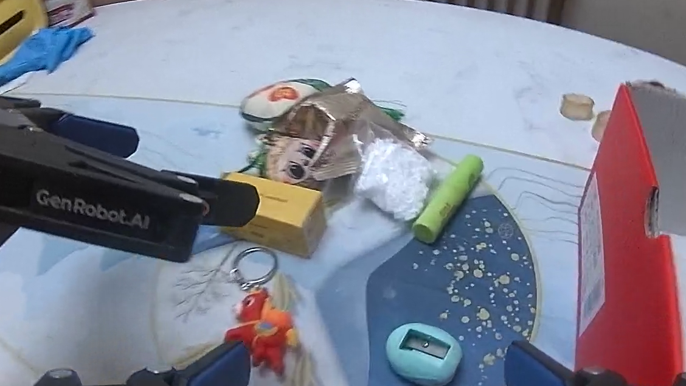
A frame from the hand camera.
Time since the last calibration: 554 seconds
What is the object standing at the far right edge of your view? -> A red open box
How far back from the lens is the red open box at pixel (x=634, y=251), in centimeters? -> Roughly 17.1 centimeters
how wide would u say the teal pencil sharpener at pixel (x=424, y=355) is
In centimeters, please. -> Roughly 3.8 centimeters
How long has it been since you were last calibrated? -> 554 seconds
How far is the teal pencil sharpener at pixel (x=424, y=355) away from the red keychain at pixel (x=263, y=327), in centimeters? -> Roughly 8.6 centimeters
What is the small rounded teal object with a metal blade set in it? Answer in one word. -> Sharpener
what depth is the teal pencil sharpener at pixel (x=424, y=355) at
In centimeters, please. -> Roughly 21.5 centimeters
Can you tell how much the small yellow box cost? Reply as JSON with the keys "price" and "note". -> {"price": null, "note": "I can't tell the price from the photo"}
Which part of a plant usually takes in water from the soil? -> The roots
